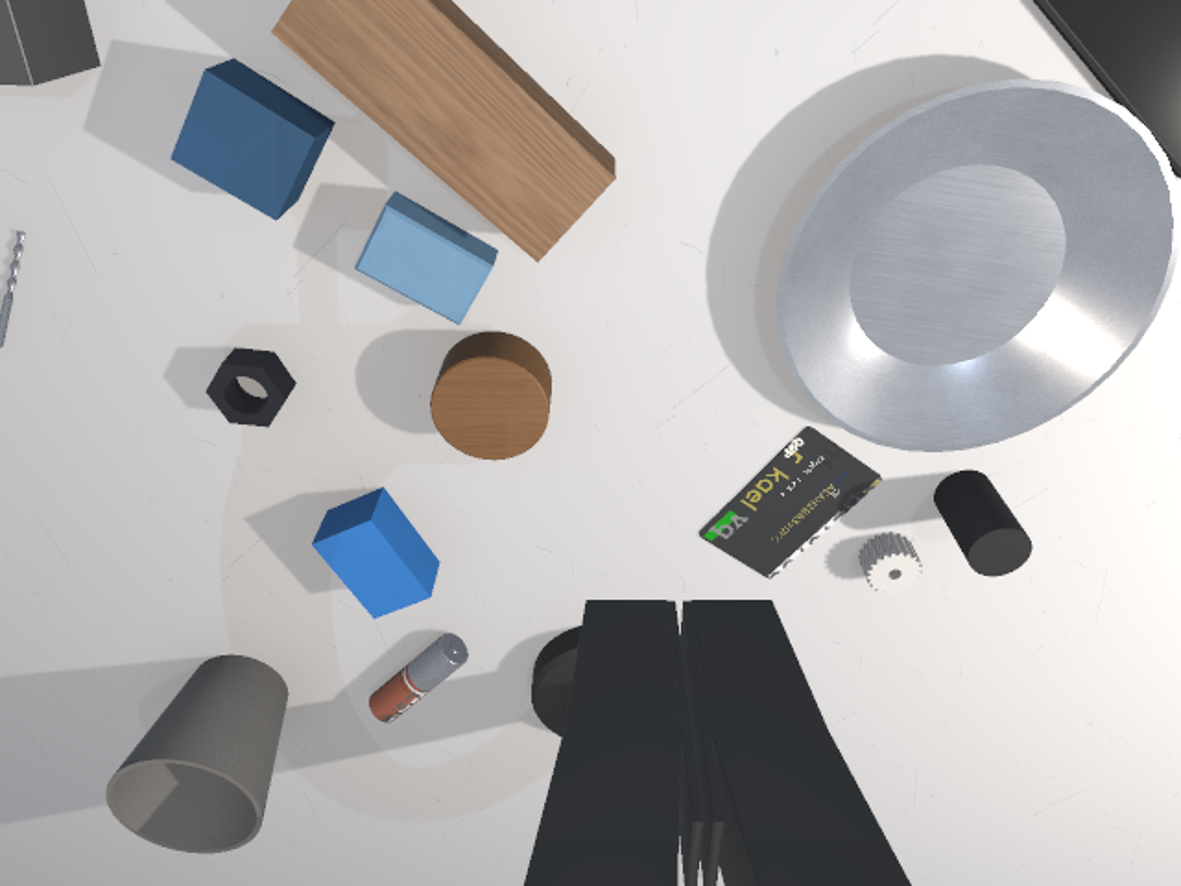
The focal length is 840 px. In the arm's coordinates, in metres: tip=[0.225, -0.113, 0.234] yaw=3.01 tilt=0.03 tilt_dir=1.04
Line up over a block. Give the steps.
Block: at (456, 109)
Going straight down, the gripper lands at: (623, 126)
Gap right in the image ≈ -0.063 m
Gap up in the image ≈ 0.012 m
Image right, in the arm's axes = (cos(yaw), sin(yaw)) = (cos(3.01), sin(3.01)) = (-0.991, 0.131)
Image up, in the arm's axes = (-sin(yaw), cos(yaw)) = (-0.131, -0.991)
Move = gap right * image right + gap up * image up = -0.063 * (-0.991, 0.131) + 0.012 * (-0.131, -0.991) = (0.061, -0.020) m
Target = tip + move = (0.225, -0.113) + (0.061, -0.020) = (0.286, -0.133) m
Length of the move = sqrt(0.061^2 + (-0.020)^2) = 0.064 m
Already lined up (within 0.02 m)? 0.064 >= 0.02, so no
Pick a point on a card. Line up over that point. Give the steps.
Card: at (790, 502)
Going straight down, the gripper lands at: (623, 126)
Gap right in the image ≈ 0.091 m
Gap up in the image ≈ -0.188 m
Image right, in the arm's axes = (cos(yaw), sin(yaw)) = (cos(3.01), sin(3.01)) = (-0.991, 0.131)
Image up, in the arm's axes = (-sin(yaw), cos(yaw)) = (-0.131, -0.991)
Move = gap right * image right + gap up * image up = 0.091 * (-0.991, 0.131) + (-0.188) * (-0.131, -0.991) = (-0.066, 0.198) m
Target = tip + move = (0.225, -0.113) + (-0.066, 0.198) = (0.159, 0.085) m
Length of the move = sqrt((-0.066)^2 + 0.198^2) = 0.209 m
Already lined up (within 0.02 m)? 0.209 >= 0.02, so no
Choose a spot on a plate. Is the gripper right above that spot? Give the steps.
Plate: at (978, 264)
Going straight down, the gripper lands at: (623, 126)
Gap right in the image ≈ 0.157 m
Gap up in the image ≈ -0.056 m
Image right, in the arm's axes = (cos(yaw), sin(yaw)) = (cos(3.01), sin(3.01)) = (-0.991, 0.131)
Image up, in the arm's axes = (-sin(yaw), cos(yaw)) = (-0.131, -0.991)
Move = gap right * image right + gap up * image up = 0.157 * (-0.991, 0.131) + (-0.056) * (-0.131, -0.991) = (-0.148, 0.076) m
Target = tip + move = (0.225, -0.113) + (-0.148, 0.076) = (0.077, -0.037) m
Length of the move = sqrt((-0.148)^2 + 0.076^2) = 0.166 m
Lined up (within 0.02 m)? 0.166 >= 0.02, so no
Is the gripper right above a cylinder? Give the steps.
Cylinder: at (491, 395)
Going straight down, the gripper lands at: (623, 126)
Gap right in the image ≈ -0.058 m
Gap up in the image ≈ -0.111 m
Image right, in the arm's axes = (cos(yaw), sin(yaw)) = (cos(3.01), sin(3.01)) = (-0.991, 0.131)
Image up, in the arm's axes = (-sin(yaw), cos(yaw)) = (-0.131, -0.991)
Move = gap right * image right + gap up * image up = -0.058 * (-0.991, 0.131) + (-0.111) * (-0.131, -0.991) = (0.072, 0.102) m
Target = tip + move = (0.225, -0.113) + (0.072, 0.102) = (0.297, -0.011) m
Length of the move = sqrt(0.072^2 + 0.102^2) = 0.125 m
Lined up (within 0.02 m)? 0.125 >= 0.02, so no
